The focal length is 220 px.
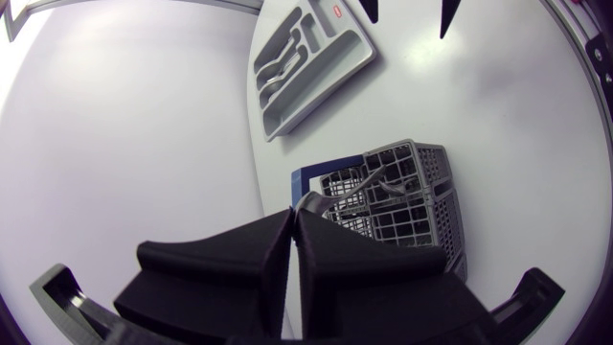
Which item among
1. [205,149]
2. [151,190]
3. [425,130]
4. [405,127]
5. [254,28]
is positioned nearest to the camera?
[425,130]

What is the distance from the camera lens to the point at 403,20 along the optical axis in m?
0.284

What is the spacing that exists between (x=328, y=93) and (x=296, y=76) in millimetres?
87

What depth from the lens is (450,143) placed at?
248mm

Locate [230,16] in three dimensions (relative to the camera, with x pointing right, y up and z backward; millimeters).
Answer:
(-369, 766, -973)

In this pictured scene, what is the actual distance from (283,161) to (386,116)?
0.336m

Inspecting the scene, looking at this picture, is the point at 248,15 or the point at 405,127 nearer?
the point at 405,127

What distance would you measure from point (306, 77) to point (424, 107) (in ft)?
0.905

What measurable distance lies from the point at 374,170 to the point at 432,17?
0.874 ft

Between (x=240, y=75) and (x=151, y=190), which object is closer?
(x=151, y=190)

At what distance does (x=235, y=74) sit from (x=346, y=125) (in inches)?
25.85

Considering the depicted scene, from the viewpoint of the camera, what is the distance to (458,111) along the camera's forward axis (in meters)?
0.234

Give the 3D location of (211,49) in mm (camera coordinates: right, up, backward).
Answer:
(-392, 486, -845)

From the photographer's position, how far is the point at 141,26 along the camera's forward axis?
66.6cm

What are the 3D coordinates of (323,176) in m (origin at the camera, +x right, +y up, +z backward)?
(0.032, -0.026, -0.273)

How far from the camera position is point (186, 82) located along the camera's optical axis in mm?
733

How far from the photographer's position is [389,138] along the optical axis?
334 mm

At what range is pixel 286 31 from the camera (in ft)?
1.748

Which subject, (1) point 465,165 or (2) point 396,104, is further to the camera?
(2) point 396,104

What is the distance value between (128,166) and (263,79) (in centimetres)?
51.3

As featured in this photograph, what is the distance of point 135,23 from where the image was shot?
25.55 inches

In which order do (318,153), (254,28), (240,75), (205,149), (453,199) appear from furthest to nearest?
1. (254,28)
2. (240,75)
3. (205,149)
4. (318,153)
5. (453,199)

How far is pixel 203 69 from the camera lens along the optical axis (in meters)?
0.794
